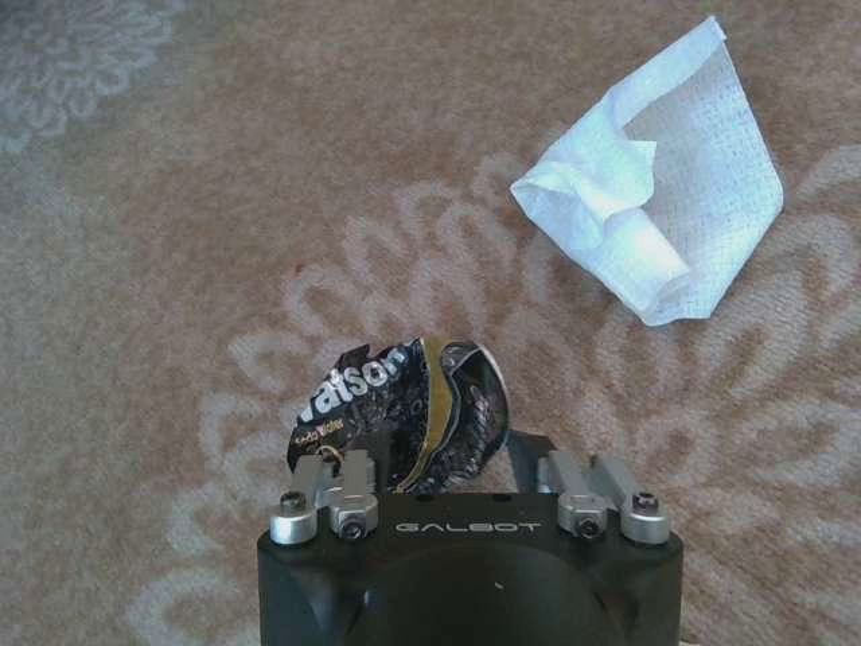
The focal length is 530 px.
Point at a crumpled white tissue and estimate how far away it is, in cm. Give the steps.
Location: (659, 217)
Edges: (589, 271), (751, 109)
Size in pixels = sqrt((751 - 589)^2 + (271 - 109)^2) = 229 px
Actual size ≈ 10.3 cm
Distance from the camera = focal length * actual size / size in pixels = 530 * 10.3 / 229 = 23.8 cm
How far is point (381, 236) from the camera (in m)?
0.313
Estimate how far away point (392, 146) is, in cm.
34.2
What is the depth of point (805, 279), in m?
0.239
